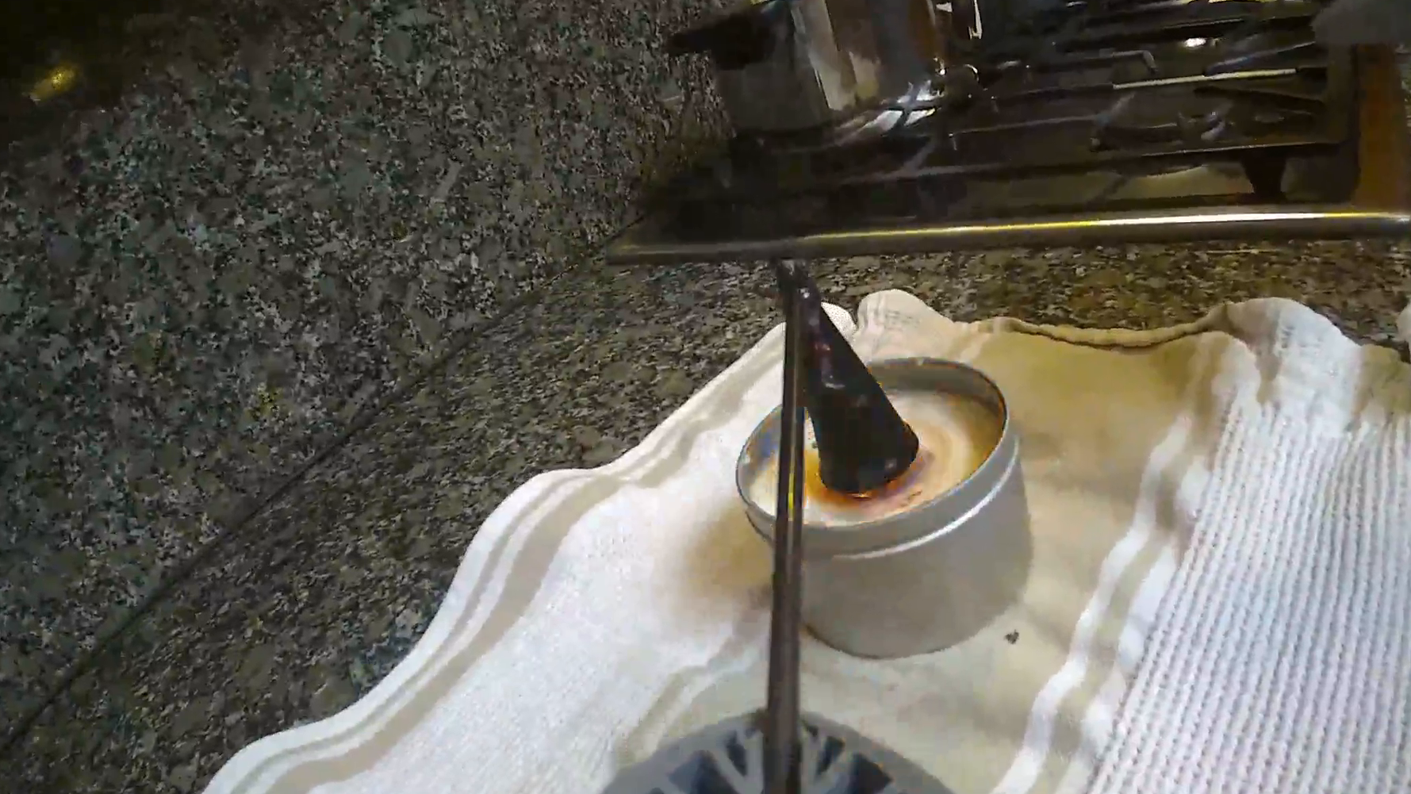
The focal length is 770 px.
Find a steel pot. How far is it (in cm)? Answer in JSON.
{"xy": [871, 36], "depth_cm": 47.4}
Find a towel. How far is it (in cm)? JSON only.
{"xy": [1322, 675], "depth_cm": 17.1}
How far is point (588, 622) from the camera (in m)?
0.269
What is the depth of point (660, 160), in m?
0.679
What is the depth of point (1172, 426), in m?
0.251
